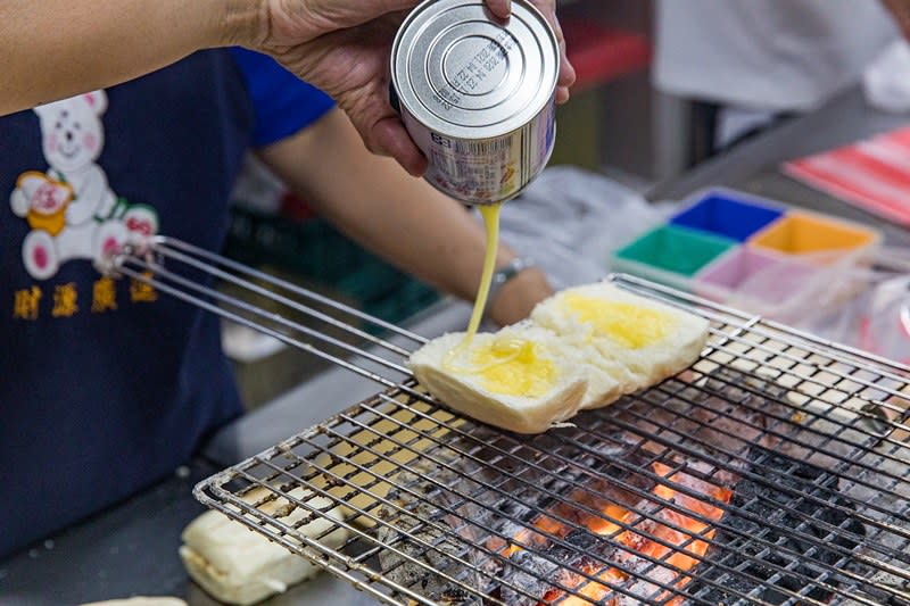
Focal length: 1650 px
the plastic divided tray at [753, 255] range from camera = 1.11 m
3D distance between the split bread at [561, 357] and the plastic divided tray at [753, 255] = 0.34 m
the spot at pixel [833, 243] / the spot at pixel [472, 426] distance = 0.44 m
